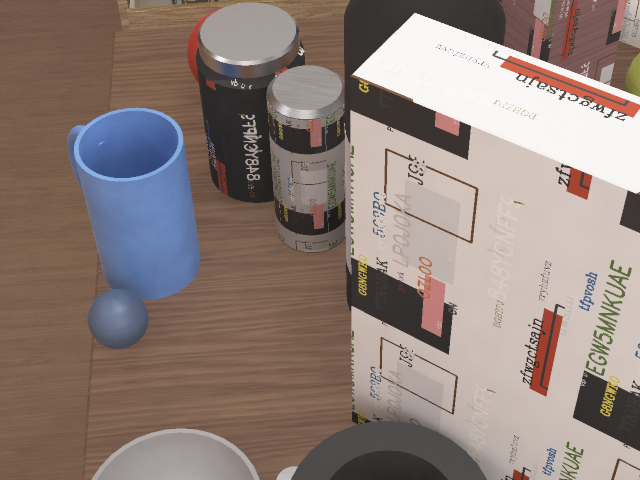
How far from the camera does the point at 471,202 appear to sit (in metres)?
0.530

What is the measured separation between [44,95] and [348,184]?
1522 millimetres

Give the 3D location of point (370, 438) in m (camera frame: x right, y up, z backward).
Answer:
(0.029, -0.114, -0.663)

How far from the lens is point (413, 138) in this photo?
0.526 metres

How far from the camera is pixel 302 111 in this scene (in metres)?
0.729

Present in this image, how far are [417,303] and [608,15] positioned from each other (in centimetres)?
28.7

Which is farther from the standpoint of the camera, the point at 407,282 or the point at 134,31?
the point at 134,31

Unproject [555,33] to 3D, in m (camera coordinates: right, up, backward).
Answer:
(0.154, 0.135, -0.754)

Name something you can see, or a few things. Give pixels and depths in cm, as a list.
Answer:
- mug (140,207): 73.4 cm
- ball (118,319): 74.4 cm

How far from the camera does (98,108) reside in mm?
2085

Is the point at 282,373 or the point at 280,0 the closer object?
the point at 282,373

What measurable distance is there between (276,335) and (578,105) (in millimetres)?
330

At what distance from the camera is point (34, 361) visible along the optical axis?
1700 millimetres

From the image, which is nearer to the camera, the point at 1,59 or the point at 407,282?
the point at 407,282

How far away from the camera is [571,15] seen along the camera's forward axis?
29.58 inches

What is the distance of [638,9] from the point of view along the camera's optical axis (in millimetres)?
952

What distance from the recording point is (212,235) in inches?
33.09

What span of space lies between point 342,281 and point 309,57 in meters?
0.253
